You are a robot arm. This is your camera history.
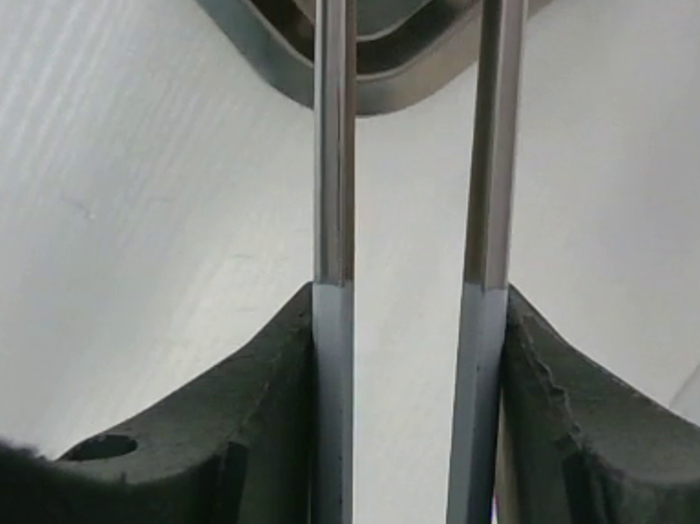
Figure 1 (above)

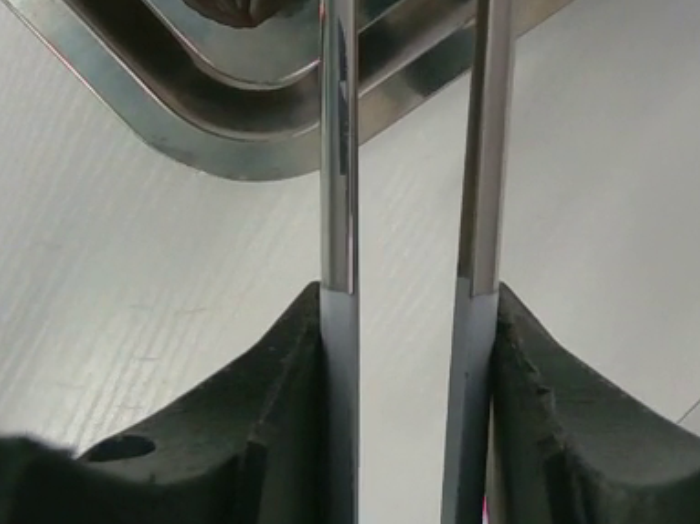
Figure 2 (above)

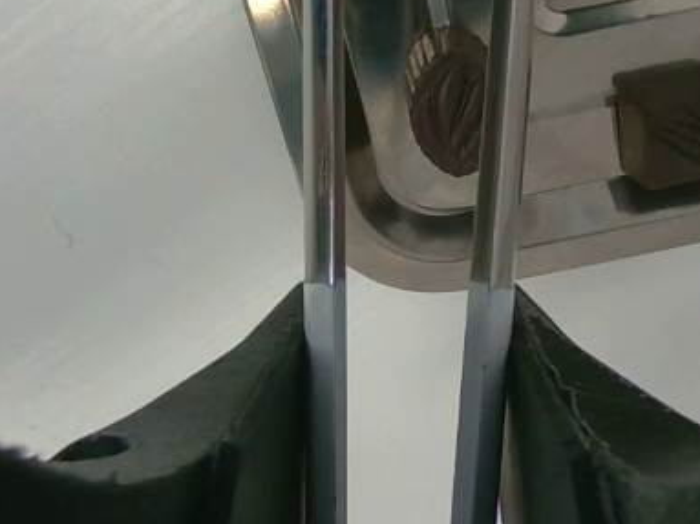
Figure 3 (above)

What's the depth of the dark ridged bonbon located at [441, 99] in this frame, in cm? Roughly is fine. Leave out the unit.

18

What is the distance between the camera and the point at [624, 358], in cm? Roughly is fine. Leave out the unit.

25

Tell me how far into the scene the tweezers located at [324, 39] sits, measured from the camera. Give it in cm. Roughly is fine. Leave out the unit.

12

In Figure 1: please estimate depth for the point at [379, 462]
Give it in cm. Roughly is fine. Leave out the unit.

29

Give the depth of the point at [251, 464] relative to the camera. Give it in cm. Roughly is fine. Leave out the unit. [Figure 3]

8

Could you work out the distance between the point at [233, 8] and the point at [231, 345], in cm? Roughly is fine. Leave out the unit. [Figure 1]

11

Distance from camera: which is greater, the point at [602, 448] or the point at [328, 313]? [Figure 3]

point at [328, 313]

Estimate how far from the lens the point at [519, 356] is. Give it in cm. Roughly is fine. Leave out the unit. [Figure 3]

11

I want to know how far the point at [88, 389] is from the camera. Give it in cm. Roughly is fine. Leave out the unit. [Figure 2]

24

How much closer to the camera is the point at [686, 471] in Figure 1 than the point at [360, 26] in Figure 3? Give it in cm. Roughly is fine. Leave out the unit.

12

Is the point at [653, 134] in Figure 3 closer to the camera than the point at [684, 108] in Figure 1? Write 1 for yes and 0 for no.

1

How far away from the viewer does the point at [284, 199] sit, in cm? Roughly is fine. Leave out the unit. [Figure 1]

24

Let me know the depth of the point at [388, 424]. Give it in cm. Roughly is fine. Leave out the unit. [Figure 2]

25

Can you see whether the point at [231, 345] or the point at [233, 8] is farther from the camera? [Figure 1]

point at [231, 345]

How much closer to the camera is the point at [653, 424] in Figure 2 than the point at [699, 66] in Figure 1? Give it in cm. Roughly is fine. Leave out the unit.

15

